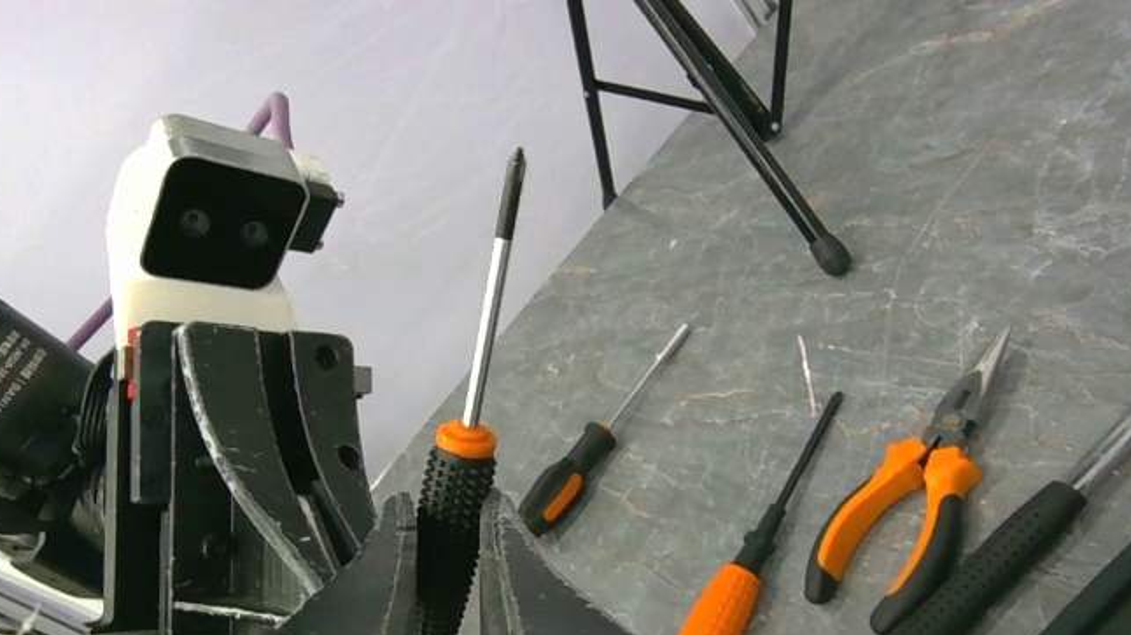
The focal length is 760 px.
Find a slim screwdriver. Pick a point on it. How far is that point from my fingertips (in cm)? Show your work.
Where the fingertips would meet: at (454, 509), depth ≈ 14.9 cm
Slim screwdriver: at (461, 459), depth ≈ 13.3 cm
Forward = object depth − fingertip depth = 13.3 − 14.9 = -1.6 cm
Right of the fingertips ≈ 0.1 cm
Down from the fingertips ≈ -1.1 cm
Total distance = √(forward² + right² + down²) = √((-1.6)² + 0.1² + (-1.1)²) = 1.9 cm
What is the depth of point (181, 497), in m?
0.20
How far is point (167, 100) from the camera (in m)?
0.68
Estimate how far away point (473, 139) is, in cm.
77.3
